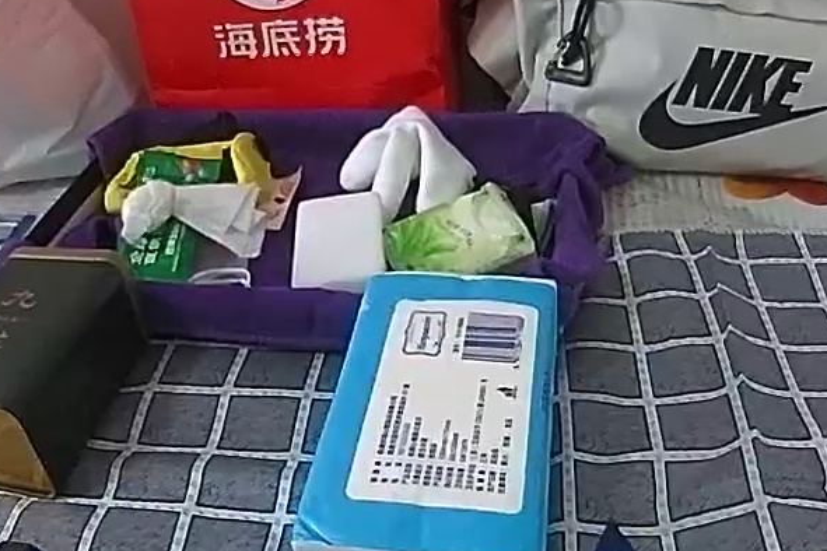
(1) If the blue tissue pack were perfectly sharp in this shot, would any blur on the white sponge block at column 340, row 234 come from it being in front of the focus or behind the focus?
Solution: behind the focus
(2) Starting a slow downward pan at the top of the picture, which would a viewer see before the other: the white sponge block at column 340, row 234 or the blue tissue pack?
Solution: the white sponge block
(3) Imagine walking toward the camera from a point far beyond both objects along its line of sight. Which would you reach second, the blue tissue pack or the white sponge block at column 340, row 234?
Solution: the blue tissue pack
